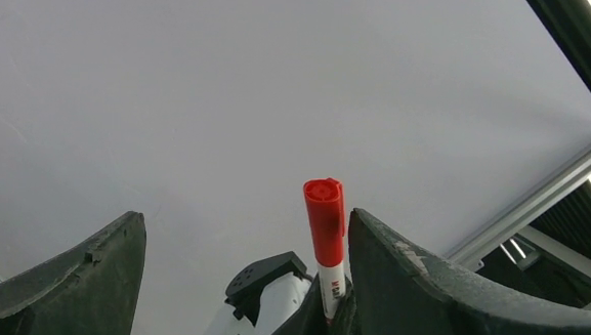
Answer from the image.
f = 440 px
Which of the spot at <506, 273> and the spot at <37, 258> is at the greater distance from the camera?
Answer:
The spot at <506, 273>
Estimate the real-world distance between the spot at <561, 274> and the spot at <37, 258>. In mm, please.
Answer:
5197mm
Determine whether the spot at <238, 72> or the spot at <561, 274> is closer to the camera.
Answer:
The spot at <238, 72>
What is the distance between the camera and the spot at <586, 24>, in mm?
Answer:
2502mm
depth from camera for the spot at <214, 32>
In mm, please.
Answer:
698mm
